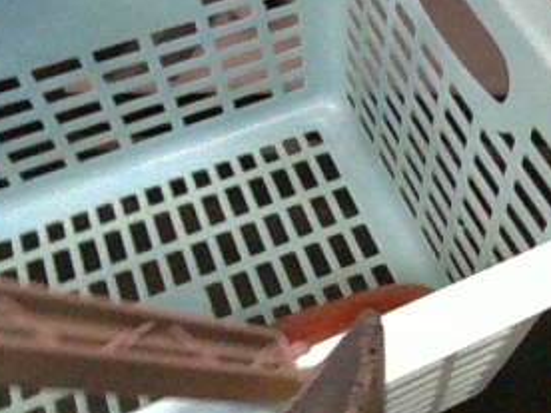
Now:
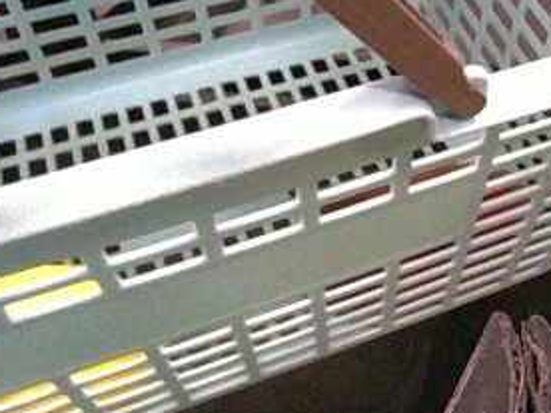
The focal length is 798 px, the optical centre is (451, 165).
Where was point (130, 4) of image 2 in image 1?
[40, 126]
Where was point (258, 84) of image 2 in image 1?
[184, 193]
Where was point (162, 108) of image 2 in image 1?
[84, 227]
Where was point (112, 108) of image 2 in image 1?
[30, 233]
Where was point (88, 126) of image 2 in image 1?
[7, 254]
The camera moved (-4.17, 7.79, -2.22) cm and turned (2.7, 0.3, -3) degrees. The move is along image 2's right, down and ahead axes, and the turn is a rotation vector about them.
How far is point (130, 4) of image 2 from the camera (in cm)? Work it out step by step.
Same point in image 1: (40, 126)
Lens distortion: small
With the camera's turn undone = (40, 126) rotated by (-2.7, -0.3, 3) degrees = (37, 142)
Shift in y = 142 − 4 = 138 px
Pixels from centre = 142 − 165 = -23 px
Depth = (focal length × move down − pixels from centre × move ahead) / shift = (798 × 7.79 − (-23) × (-2.22)) / 138 = (6216.42 − 51.06) / 138 = 6165.36 / 138 = 44.7 cm
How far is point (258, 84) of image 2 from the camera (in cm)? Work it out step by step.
Same point in image 1: (184, 193)
Lens distortion: small
With the camera's turn undone = (184, 193) rotated by (-2.7, -0.3, 3) degrees = (177, 217)
Shift in y = 217 − 84 = 133 px
Pixels from centre = 217 − 165 = 52 px
Depth = (focal length × move down − pixels from centre × move ahead) / shift = (798 × 7.79 − 52 × (-2.22)) / 133 = (6216.42 − (-115.44)) / 133 = 6331.86 / 133 = 47.6 cm
